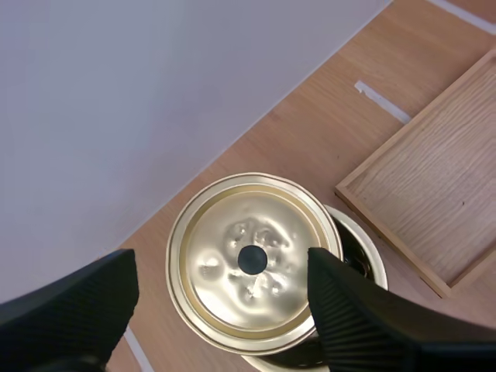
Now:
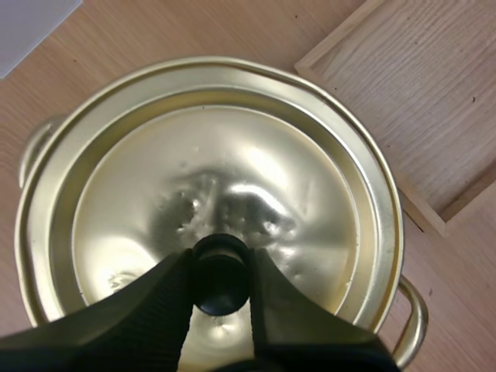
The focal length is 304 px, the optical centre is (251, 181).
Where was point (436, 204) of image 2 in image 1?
[446, 277]
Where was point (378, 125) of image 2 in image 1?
[396, 220]
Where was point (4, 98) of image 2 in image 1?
[173, 205]
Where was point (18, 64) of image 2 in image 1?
[183, 187]
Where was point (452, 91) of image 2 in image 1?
[446, 197]
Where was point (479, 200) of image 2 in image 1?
[475, 272]
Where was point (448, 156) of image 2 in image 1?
[450, 241]
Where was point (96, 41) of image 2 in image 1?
[224, 174]
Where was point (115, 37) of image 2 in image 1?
[234, 172]
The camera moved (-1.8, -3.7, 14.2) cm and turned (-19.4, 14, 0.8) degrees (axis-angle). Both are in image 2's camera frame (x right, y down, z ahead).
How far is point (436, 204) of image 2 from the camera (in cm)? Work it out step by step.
Match in image 1: (446, 277)
Lens distortion: small
Corrected for the turn = (446, 277) rotated by (19.4, -14, -0.8) degrees = (348, 164)
Shift in x = 348 - 436 = -88 px
Pixels from centre = 348 - 251 = 97 px
Depth = (focal length * move right - pixels from centre * move ahead) / shift = (304 * (-1.8) - 97 * 14.2) / (-88) = (-547.2 - 1377.4) / (-88) = -1924.6 / (-88) = 21.9 cm
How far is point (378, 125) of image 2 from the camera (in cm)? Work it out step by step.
Match in image 1: (396, 220)
Lens distortion: small
Corrected for the turn = (396, 220) rotated by (19.4, -14, -0.8) degrees = (314, 115)
Shift in x = 314 - 378 = -64 px
Pixels from centre = 314 - 251 = 63 px
Depth = (focal length * move right - pixels from centre * move ahead) / shift = (304 * (-1.8) - 63 * 14.2) / (-64) = (-547.2 - 894.6) / (-64) = -1441.8 / (-64) = 22.5 cm
